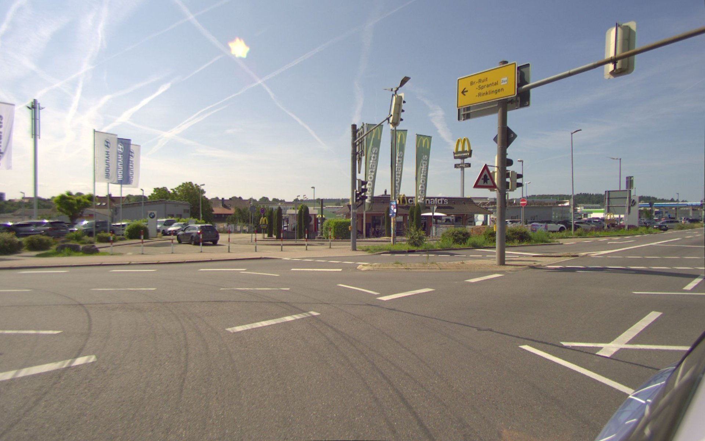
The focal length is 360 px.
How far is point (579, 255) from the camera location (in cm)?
1433

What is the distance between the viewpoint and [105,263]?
46.7 ft

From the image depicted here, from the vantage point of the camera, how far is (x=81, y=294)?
7917mm

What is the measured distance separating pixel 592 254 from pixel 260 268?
12.9 meters

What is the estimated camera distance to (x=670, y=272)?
9949 millimetres

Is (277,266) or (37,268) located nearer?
(277,266)

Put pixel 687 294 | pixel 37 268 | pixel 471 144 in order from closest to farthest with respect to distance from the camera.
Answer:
pixel 687 294 < pixel 37 268 < pixel 471 144

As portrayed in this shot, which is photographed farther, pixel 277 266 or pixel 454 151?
pixel 454 151

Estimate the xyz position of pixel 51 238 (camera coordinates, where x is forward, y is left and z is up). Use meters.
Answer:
(24.64, 20.02, -1.43)

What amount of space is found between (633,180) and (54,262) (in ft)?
152

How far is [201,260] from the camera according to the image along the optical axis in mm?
14894

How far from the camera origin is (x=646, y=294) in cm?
713

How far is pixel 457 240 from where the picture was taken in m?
20.1

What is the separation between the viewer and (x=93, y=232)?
26.7m

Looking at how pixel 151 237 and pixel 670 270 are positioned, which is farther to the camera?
pixel 151 237

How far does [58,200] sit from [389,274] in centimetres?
3287

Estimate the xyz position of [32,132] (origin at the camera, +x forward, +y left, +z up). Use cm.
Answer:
(3117, 2700, 691)

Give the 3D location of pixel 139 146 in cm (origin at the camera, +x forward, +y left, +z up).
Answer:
(3159, 1806, 583)

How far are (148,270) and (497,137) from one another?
1231 centimetres

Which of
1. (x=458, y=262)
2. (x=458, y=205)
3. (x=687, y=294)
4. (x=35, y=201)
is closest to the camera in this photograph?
(x=687, y=294)

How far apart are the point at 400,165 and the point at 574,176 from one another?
15.0 meters

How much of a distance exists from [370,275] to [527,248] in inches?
457

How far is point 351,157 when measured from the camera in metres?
18.3
